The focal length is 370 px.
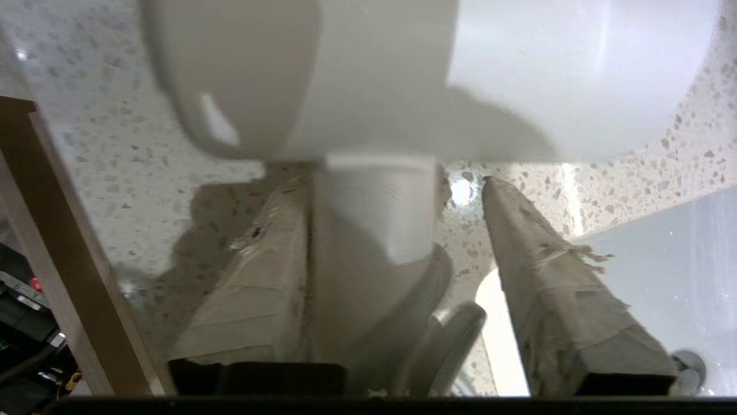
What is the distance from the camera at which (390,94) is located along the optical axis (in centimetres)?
9.6

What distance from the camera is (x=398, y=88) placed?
0.096 m
